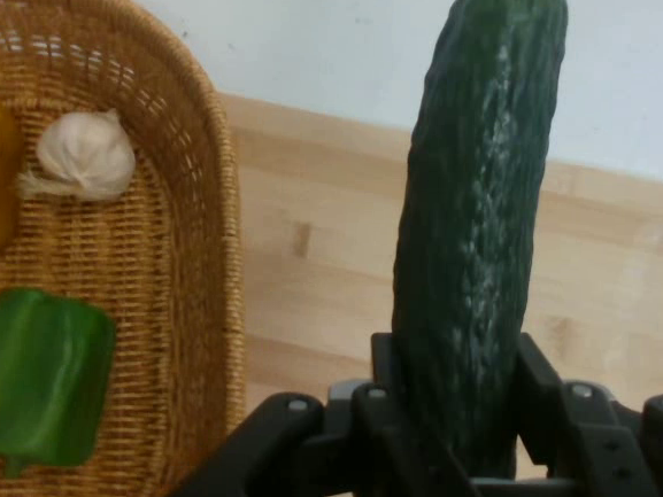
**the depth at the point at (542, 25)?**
Estimated at 15.7 cm.

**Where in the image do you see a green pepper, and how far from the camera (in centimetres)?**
(32, 378), 32.5 cm

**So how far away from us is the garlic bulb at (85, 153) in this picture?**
Around 36.4 cm.

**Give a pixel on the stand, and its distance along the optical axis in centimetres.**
I can't tell, because I don't see any stand.

